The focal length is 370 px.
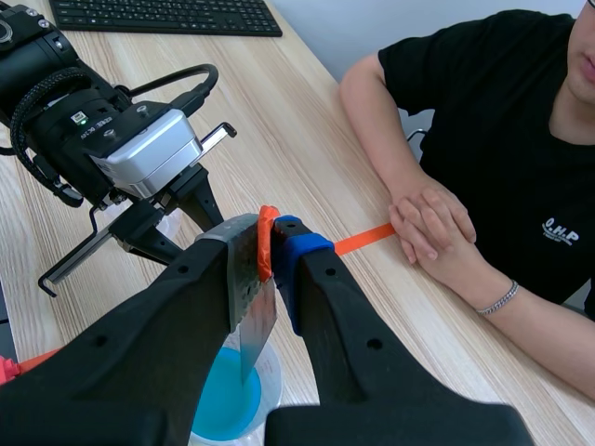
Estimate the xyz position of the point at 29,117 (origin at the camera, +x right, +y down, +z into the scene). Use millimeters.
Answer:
(-170, -64, 223)

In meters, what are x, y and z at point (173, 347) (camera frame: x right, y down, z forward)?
(-0.028, 0.027, 0.077)

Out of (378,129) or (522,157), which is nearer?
(522,157)

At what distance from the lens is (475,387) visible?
1.458ft

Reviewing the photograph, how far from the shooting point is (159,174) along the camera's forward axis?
20.4cm

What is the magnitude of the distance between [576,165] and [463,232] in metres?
0.179

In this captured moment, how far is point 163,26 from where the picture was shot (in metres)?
0.647

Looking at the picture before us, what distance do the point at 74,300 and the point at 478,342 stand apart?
0.488 metres

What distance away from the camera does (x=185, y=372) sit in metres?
0.084

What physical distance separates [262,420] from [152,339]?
0.945ft

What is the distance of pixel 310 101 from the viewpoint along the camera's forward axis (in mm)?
674

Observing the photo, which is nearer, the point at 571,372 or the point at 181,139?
the point at 181,139

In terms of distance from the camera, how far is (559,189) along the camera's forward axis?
0.509 meters

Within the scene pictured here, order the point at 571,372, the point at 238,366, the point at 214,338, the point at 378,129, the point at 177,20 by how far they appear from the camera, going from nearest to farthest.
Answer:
the point at 214,338 < the point at 238,366 < the point at 571,372 < the point at 378,129 < the point at 177,20

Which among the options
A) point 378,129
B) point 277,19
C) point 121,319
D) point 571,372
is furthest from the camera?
point 277,19

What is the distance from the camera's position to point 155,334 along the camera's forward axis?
7.0cm

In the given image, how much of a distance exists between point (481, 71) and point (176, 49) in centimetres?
50.7

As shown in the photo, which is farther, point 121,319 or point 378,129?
point 378,129

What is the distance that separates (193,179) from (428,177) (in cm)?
40.9

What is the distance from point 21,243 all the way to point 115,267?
9.7 cm

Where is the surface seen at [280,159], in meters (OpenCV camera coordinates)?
(-0.035, -0.096, 0.566)

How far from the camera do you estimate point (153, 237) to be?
23.8 centimetres

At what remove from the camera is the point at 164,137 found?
19.8 cm
